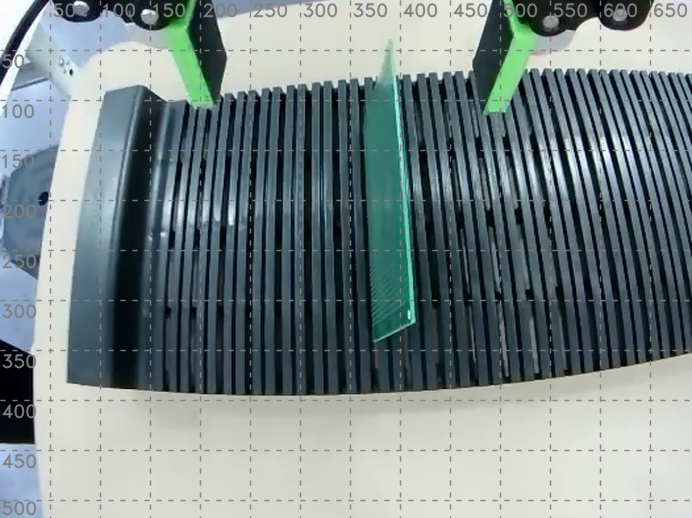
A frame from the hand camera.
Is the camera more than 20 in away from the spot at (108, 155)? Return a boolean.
False
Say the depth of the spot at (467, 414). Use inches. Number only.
9.1
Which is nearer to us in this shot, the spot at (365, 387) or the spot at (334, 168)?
spot at (365, 387)
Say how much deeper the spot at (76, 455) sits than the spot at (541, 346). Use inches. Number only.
1.4
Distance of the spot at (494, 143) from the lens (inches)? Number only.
9.6
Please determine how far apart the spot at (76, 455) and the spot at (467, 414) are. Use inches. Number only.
9.5
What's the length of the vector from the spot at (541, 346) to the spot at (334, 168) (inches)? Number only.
5.6
